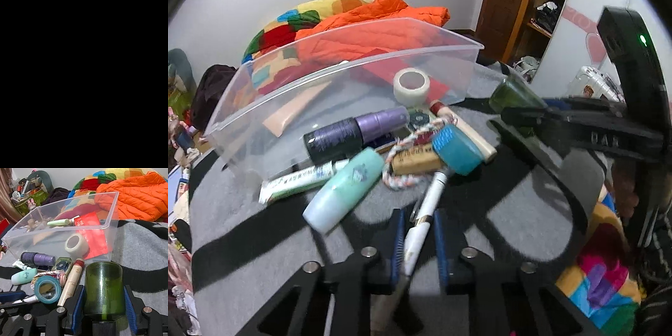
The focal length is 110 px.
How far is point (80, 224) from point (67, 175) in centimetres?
174.1

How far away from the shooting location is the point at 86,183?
0.75m

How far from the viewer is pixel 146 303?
0.374 ft

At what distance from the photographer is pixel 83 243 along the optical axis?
0.525 ft

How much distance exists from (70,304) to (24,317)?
0.04m

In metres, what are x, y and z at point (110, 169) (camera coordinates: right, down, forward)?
(0.176, -0.672, 0.714)

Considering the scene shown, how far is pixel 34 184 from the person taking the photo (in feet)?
5.02

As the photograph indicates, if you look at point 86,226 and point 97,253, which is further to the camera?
point 97,253

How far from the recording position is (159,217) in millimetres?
387

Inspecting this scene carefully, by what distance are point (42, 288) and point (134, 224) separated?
0.684 ft

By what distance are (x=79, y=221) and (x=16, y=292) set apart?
0.20 m

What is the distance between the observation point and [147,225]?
200 mm

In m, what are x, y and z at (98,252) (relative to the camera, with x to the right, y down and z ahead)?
(0.021, 0.001, 0.166)

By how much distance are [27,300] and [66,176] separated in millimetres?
1892

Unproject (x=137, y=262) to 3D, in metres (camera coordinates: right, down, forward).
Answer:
(0.085, 0.015, 0.165)

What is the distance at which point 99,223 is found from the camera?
0.24m

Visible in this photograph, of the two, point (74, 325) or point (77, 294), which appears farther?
point (77, 294)

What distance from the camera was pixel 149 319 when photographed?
57 millimetres

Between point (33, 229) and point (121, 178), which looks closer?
point (33, 229)

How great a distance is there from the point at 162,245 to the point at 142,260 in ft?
0.16

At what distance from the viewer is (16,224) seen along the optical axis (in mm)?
264

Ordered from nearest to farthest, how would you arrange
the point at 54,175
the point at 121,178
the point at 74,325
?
1. the point at 74,325
2. the point at 121,178
3. the point at 54,175

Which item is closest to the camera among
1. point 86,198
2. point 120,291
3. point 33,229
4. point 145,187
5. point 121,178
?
point 120,291
